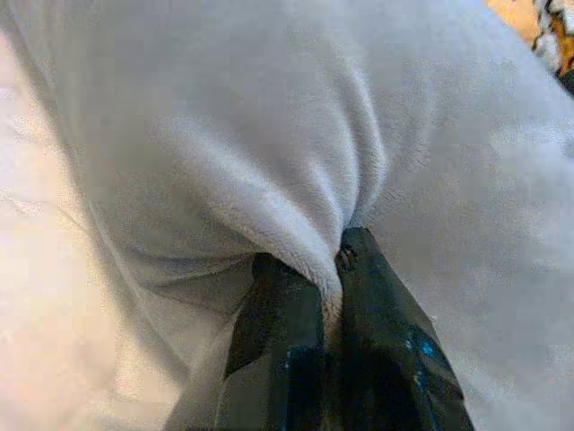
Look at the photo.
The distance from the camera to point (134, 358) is 150 mm.
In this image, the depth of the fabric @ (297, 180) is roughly 76 mm.
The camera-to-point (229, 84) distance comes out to 77 mm.
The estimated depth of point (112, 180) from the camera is 89 mm.
